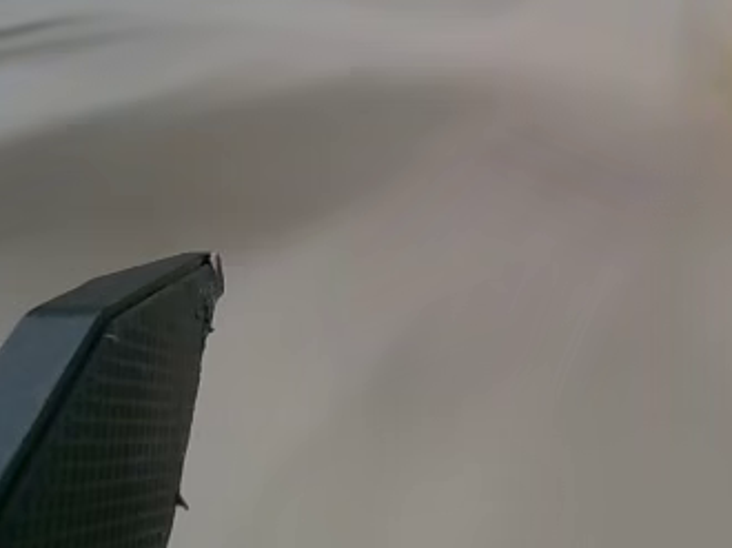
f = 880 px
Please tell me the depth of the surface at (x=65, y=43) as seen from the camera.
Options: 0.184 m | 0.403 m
0.403 m
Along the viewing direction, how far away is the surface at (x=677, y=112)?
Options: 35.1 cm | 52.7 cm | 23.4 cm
35.1 cm
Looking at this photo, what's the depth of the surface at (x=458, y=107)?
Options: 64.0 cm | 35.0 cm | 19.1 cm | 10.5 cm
35.0 cm
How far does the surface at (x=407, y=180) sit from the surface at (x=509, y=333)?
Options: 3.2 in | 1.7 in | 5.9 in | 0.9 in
3.2 in
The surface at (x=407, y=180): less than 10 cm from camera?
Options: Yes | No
No
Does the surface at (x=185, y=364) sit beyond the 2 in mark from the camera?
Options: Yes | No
Yes
